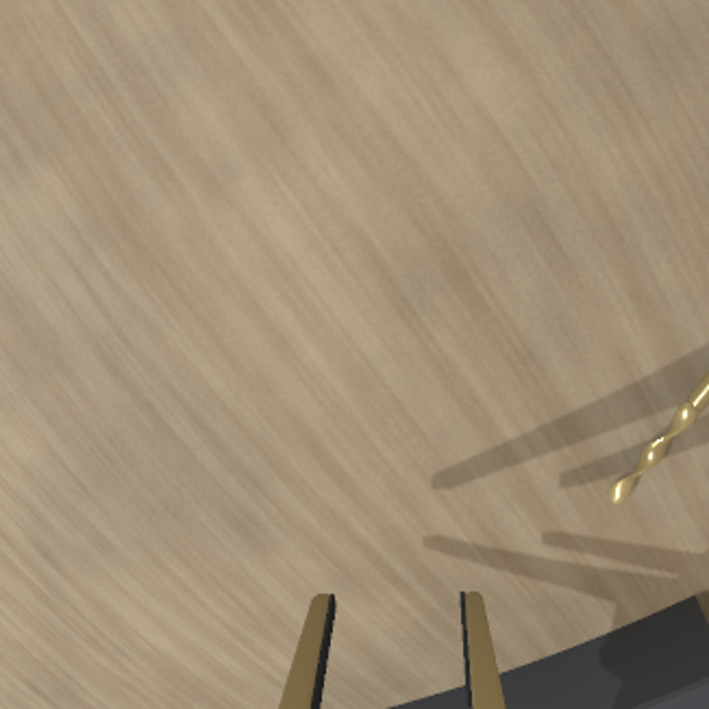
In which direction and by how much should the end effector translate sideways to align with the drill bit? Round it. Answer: 3 inches to the right
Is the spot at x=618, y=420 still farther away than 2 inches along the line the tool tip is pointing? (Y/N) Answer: N
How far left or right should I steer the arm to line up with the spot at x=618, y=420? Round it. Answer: 2 inches to the right
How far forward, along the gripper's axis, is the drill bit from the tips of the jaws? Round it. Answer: 1 inch
